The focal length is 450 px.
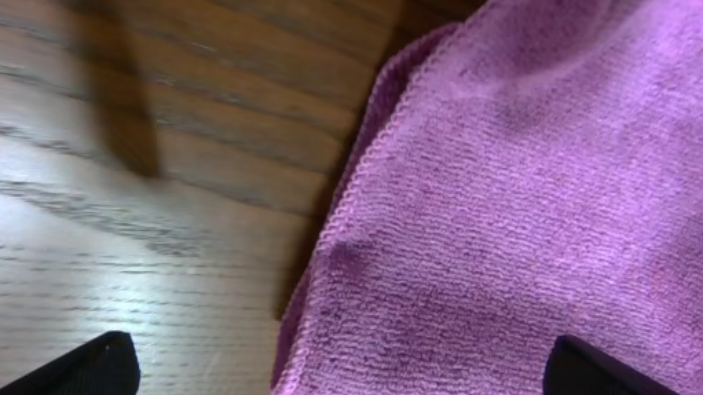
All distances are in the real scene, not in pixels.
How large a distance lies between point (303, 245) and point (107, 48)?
0.077m

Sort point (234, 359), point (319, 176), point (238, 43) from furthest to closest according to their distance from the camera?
point (234, 359), point (319, 176), point (238, 43)

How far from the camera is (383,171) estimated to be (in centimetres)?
14.0

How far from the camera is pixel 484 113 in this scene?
0.155m

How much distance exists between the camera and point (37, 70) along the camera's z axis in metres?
0.097

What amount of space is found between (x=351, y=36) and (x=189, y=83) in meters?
0.043

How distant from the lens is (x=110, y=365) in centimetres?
8.4

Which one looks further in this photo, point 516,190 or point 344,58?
point 516,190

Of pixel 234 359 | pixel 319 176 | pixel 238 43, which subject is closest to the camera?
pixel 238 43

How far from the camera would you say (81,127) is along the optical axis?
4.12 inches

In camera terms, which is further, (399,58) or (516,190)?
(516,190)

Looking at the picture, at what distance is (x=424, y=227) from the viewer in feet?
0.513

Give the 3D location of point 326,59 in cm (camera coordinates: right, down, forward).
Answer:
(-0.7, -3.7, 11.8)

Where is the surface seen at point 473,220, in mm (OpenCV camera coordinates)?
(44, 8, 161)

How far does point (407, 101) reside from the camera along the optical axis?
5.17 inches

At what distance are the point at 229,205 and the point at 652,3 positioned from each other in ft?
0.495

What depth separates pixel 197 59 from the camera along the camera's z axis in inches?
4.22

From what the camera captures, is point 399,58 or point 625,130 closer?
point 399,58

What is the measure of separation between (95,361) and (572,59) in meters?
0.160

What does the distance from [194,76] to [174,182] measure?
0.095 ft

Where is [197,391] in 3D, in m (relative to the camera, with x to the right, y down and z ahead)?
(-0.054, 0.068, 0.154)

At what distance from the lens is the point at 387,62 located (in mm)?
124

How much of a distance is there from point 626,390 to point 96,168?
0.395 feet
